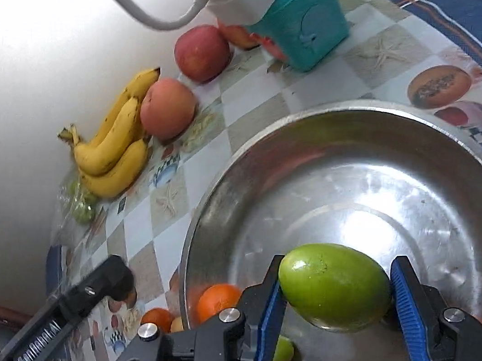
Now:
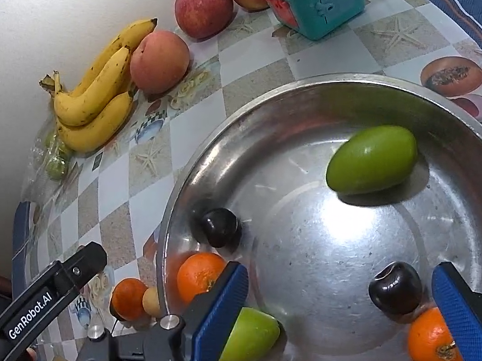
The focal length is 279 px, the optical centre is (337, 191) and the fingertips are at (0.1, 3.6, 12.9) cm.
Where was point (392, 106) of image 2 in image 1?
[379, 128]
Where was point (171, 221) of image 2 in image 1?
[190, 257]
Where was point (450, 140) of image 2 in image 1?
[437, 154]
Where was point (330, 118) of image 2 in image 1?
[325, 146]
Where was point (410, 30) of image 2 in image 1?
[395, 46]
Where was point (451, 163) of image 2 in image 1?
[441, 176]
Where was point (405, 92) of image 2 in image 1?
[387, 113]
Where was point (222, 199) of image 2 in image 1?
[234, 234]
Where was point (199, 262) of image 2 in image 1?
[216, 293]
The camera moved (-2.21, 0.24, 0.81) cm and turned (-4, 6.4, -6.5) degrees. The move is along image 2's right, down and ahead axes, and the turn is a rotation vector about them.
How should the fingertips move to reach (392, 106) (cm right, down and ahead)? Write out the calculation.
In image 1: (379, 128)
Lens distortion: small
Corrected for the turn = (379, 128) rotated by (4, -6.4, 6.5) degrees = (356, 112)
Shift in x = 356 − 392 = -36 px
Pixels from centre = 356 − 337 = 19 px
Depth = (focal length × move right − pixels from centre × move ahead) ÷ shift = (279 × (-2.21) − 19 × 0.81) ÷ (-36) = (-616.59 − 15.39) ÷ (-36) = -631.98 ÷ (-36) = 17.6 cm
Right of the camera ≈ 3.6 cm
Down from the camera ≈ -5.7 cm
From the fingertips = (right, down, depth) − fingertips = (3.6, -5.7, 17.6) − (0.1, 3.6, 12.9) = (3.5, -9.3, 4.7) cm
Between the fingers? no
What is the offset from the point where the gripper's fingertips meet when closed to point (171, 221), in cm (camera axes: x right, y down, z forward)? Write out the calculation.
In image 1: (190, 257)
Lens distortion: large, but it has little effect on this depth
Corrected for the turn = (190, 257) rotated by (4, -6.4, 6.5) degrees = (144, 221)
Shift in x = 144 − 171 = -27 px
Pixels from centre = 144 − 337 = -193 px
Depth = (focal length × move right − pixels from centre × move ahead) ÷ shift = (279 × (-2.21) − (-193) × 0.81) ÷ (-27) = (-616.59 − (-156.33)) ÷ (-27) = -460.26 ÷ (-27) = 17.0 cm
Right of the camera ≈ -11.6 cm
Down from the camera ≈ 2.1 cm
From the fingertips = (right, down, depth) − fingertips = (-11.6, 2.1, 17.0) − (0.1, 3.6, 12.9) = (-11.7, -1.5, 4.1) cm
Between the fingers? no
